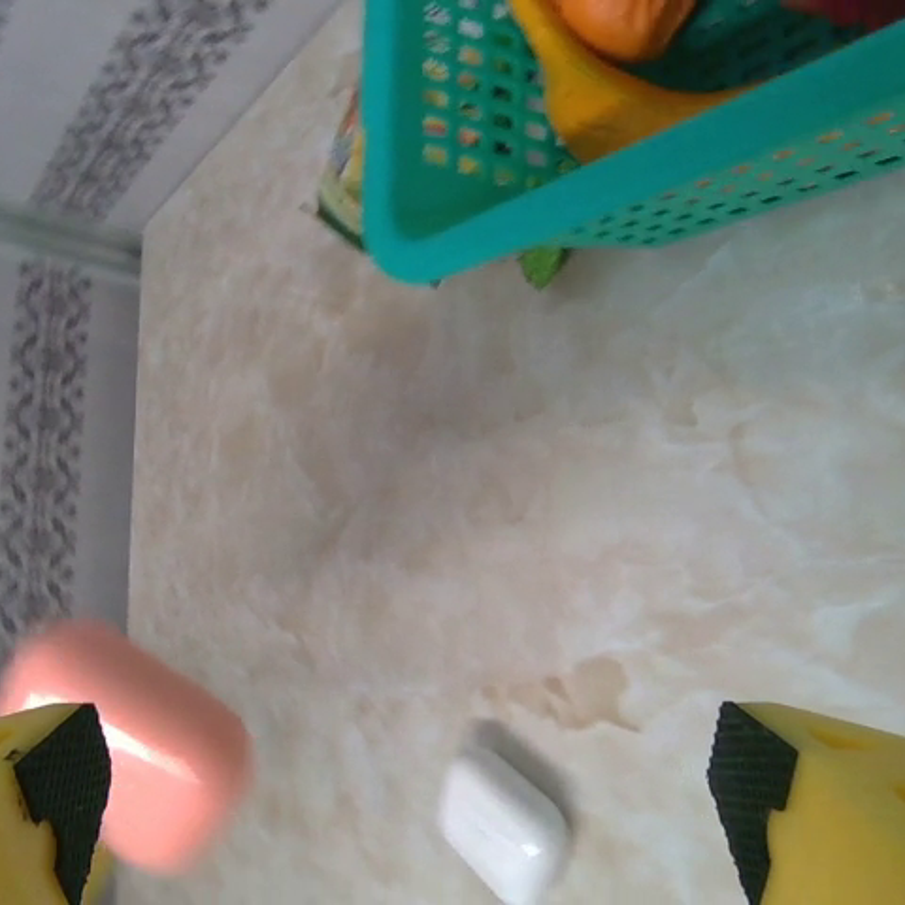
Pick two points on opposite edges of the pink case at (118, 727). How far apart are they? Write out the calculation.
Physical size ≈ 5.9 cm
Edges: (30, 639), (219, 828)
Apparent size = √((219 − 30)² + (828 − 639)²) = 267 px
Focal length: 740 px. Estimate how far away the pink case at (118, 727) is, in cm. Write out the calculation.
Depth = focal length × physical size ÷ apparent size = 740 × 5.9 ÷ 267 = 16.4 cm
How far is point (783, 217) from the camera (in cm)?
24.2
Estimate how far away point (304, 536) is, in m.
0.453
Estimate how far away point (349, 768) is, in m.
0.394
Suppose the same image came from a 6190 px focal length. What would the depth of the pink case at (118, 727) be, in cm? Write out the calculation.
Depth = focal length × physical size ÷ apparent size = 6190 × 5.9 ÷ 267 = 136.8 cm
